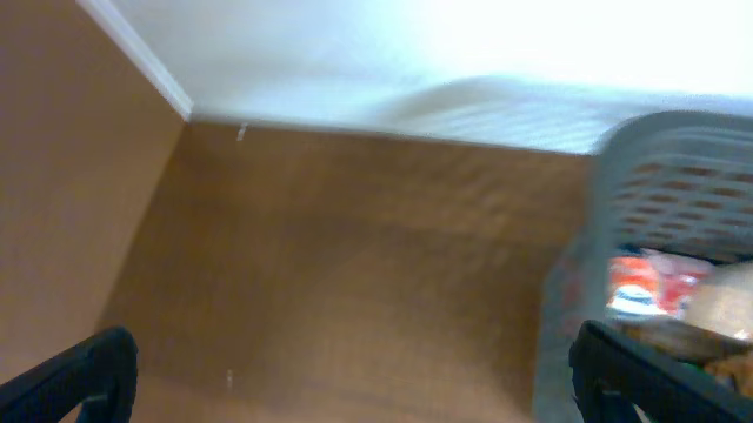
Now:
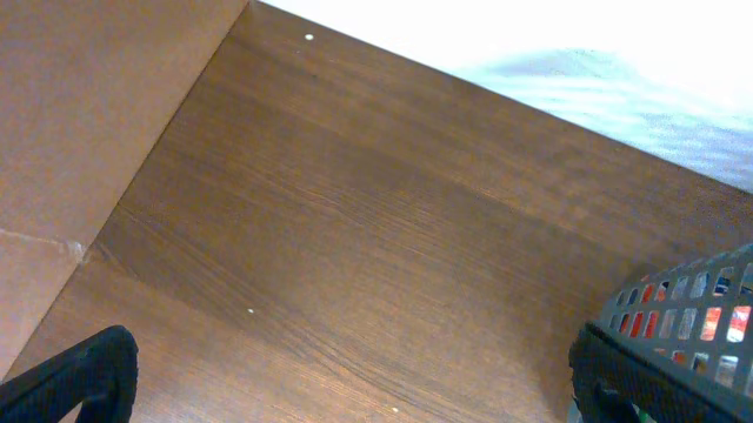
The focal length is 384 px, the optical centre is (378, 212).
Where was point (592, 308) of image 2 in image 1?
[533, 301]
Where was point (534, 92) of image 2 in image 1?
[435, 127]
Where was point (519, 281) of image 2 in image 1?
[461, 293]
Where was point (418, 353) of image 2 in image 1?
[384, 381]
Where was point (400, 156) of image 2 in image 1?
[336, 211]
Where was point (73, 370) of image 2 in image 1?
on the gripper
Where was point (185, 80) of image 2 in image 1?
[144, 194]
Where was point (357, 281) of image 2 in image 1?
[318, 329]
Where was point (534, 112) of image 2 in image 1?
[443, 143]
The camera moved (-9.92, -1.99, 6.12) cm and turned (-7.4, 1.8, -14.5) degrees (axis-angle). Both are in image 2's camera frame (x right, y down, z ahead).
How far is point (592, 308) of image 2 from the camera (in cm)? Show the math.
In image 1: (533, 301)
Lens distortion: small
With the camera's turn undone = (533, 301) rotated by (7.4, -1.8, 14.5) degrees = (495, 283)
Parallax in x = 495 - 592 = -97 px
Pixels from centre = 495 - 378 = 117 px
Depth = (focal length * move right - pixels from centre * move ahead) / parallax = (384 * (-9.92) - 117 * 6.12) / (-97) = (-3809.28 - 716.04) / (-97) = -4525.32 / (-97) = 46.7 cm
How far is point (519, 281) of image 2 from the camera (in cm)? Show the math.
In image 1: (461, 293)
Lens distortion: small
With the camera's turn undone = (461, 293) rotated by (7.4, -1.8, 14.5) degrees = (431, 259)
Parallax in x = 431 - 519 = -88 px
Pixels from centre = 431 - 378 = 53 px
Depth = (focal length * move right - pixels from centre * move ahead) / parallax = (384 * (-9.92) - 53 * 6.12) / (-88) = (-3809.28 - 324.36) / (-88) = -4133.64 / (-88) = 47.0 cm
